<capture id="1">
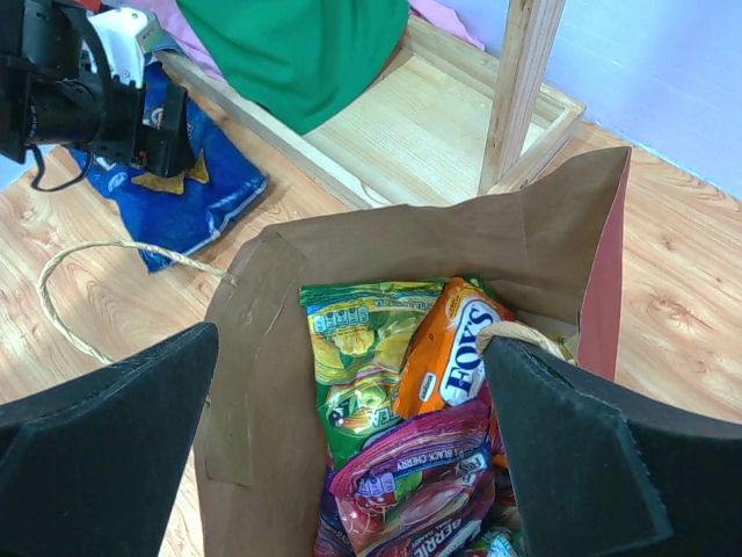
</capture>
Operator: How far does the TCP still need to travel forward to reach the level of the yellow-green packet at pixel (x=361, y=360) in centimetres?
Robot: The yellow-green packet at pixel (x=361, y=360) is 8.5 centimetres ahead.
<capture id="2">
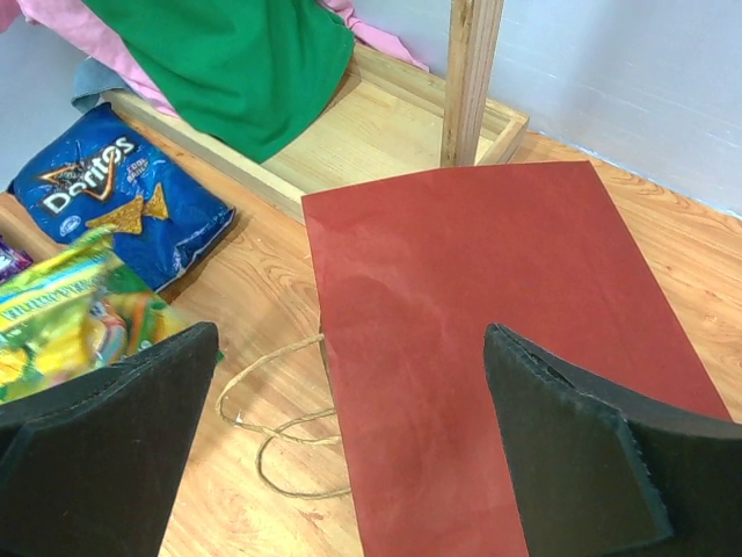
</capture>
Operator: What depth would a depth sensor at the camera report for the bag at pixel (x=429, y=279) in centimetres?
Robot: Roughly 33.6 centimetres from the viewpoint.
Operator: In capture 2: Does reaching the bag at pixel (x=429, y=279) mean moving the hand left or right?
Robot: The answer is right.
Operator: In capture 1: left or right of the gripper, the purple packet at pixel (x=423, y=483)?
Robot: Looks like right.
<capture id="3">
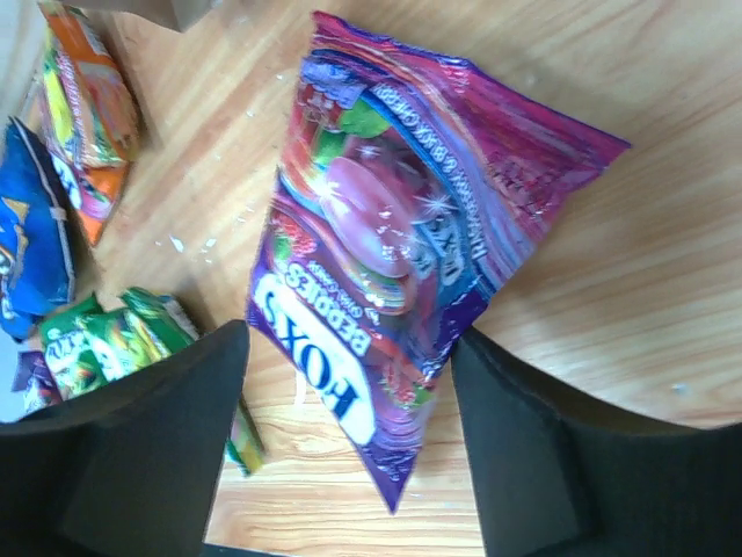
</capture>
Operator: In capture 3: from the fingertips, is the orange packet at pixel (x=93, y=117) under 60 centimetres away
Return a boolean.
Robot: true
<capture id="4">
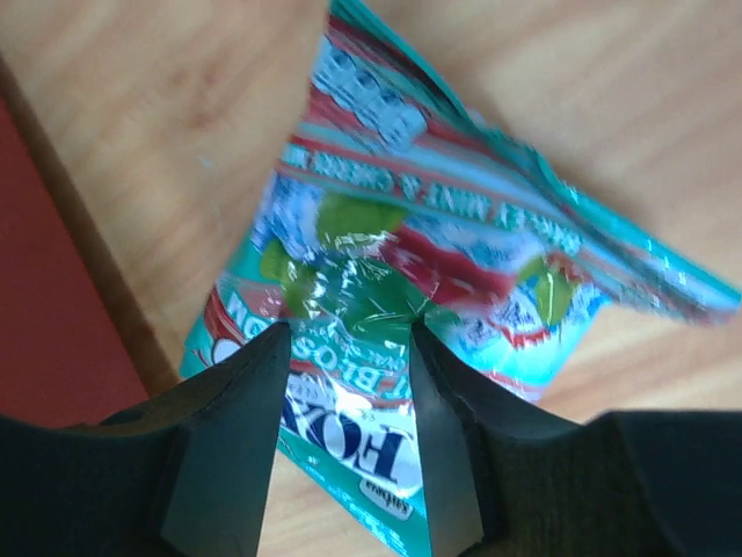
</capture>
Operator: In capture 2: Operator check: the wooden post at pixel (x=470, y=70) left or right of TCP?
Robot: From what I can see, right.
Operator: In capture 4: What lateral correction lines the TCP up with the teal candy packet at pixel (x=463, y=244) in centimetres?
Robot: Just about 3.3 centimetres to the right.
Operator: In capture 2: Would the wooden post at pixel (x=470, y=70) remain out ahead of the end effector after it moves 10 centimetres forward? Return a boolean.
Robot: true
